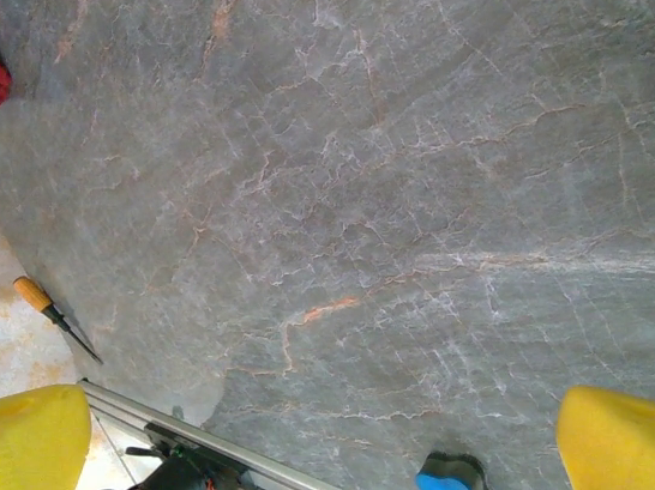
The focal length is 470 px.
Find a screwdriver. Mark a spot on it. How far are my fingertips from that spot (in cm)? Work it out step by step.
Where the fingertips would meet: at (324, 408), depth ≈ 9.3 cm
Screwdriver: at (34, 295), depth ≈ 61.4 cm
Ahead = object depth - fingertip depth = 61.4 - 9.3 = 52.1 cm
Right of the fingertips ≈ -38.1 cm
Down from the fingertips ≈ 4.8 cm
Straight-line distance = √(ahead² + right² + down²) = √(52.1² + (-38.1)² + 4.8²) = 64.7 cm
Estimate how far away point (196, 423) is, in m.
0.516
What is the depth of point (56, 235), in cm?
51.0
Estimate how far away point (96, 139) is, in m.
0.365
